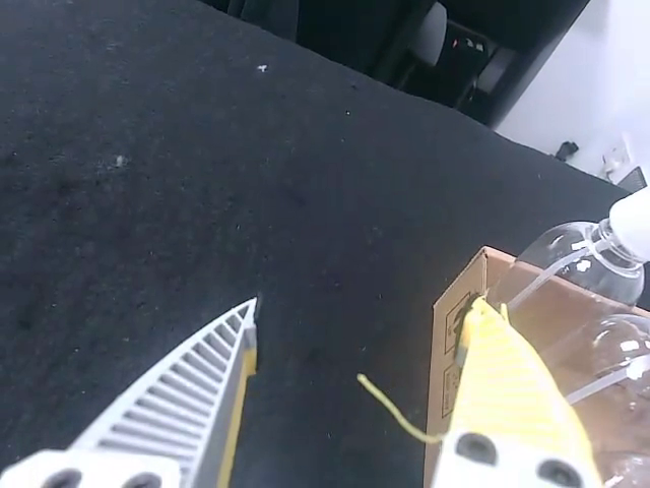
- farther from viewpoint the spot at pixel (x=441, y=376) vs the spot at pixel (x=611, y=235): the spot at pixel (x=441, y=376)
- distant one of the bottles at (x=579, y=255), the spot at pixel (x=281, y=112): the spot at pixel (x=281, y=112)
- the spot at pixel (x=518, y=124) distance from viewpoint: 1.69 meters
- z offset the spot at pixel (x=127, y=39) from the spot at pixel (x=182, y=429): 0.25 meters
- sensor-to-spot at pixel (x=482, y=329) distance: 0.12 meters
